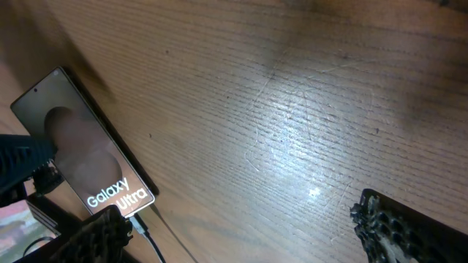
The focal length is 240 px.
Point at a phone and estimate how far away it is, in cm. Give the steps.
Pixel: (57, 112)
Opposite edges: (36, 84), (135, 212)
Size in the image = √((135 - 36)² + (212 - 84)²) = 162 px
Physical size ≈ 16.2 cm
Distance from the camera = focal length × physical size / size in the image = 240 × 16.2 / 162 = 24.0 cm
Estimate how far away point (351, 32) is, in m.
0.110
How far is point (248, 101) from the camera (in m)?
0.152
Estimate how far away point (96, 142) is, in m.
0.237
